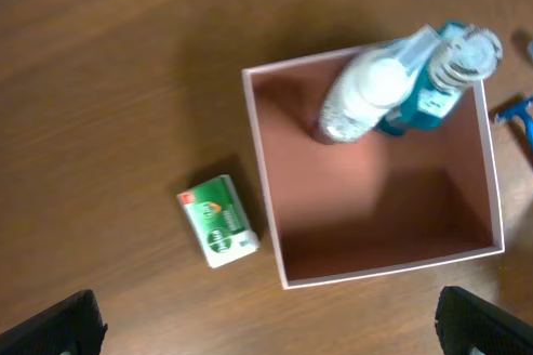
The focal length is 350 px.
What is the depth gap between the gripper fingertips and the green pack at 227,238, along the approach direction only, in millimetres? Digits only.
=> 237
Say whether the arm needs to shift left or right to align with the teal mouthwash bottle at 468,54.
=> right
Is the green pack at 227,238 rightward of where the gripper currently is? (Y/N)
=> N.
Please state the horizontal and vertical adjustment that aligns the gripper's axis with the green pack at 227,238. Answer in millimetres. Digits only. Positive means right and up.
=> (-50, -143)
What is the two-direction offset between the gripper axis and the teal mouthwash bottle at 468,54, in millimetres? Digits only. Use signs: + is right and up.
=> (114, 50)
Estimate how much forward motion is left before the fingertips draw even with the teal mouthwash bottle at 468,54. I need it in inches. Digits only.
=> 5.8
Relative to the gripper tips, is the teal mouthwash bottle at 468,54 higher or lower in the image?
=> Higher.
